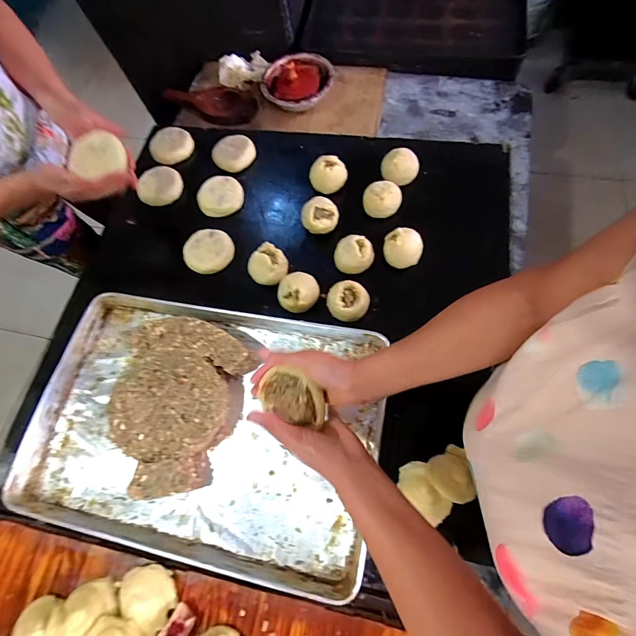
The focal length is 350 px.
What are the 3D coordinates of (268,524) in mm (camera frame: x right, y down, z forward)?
(-80, 334, 563)

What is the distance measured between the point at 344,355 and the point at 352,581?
347mm

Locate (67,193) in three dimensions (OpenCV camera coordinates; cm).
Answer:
(-44.3, -22.0, 61.4)

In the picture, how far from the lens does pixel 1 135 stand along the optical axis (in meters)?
0.617

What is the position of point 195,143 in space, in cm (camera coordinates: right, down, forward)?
(-31.3, -44.3, 88.4)

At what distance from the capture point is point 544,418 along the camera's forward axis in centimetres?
27.7

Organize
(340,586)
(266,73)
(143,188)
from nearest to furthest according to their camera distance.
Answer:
(340,586) < (143,188) < (266,73)

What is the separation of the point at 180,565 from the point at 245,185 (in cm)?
76.4

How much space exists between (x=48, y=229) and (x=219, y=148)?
462 millimetres

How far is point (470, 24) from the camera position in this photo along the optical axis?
97.6 cm

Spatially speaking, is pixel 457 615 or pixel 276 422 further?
pixel 276 422

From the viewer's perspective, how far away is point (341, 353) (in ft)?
2.153

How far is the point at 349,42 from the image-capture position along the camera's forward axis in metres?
0.986

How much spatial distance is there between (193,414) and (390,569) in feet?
1.297

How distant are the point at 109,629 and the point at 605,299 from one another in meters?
0.712

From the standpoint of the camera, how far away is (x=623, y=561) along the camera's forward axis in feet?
0.596

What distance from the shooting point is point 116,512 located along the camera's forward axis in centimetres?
58.8

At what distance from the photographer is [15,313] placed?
160.0 cm

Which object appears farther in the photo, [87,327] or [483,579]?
[87,327]

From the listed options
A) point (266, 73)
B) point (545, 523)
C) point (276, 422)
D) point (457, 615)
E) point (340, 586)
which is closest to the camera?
point (545, 523)

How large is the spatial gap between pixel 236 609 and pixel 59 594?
0.273m

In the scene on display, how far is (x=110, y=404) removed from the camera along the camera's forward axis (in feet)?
1.983

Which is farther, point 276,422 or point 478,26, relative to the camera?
point 478,26
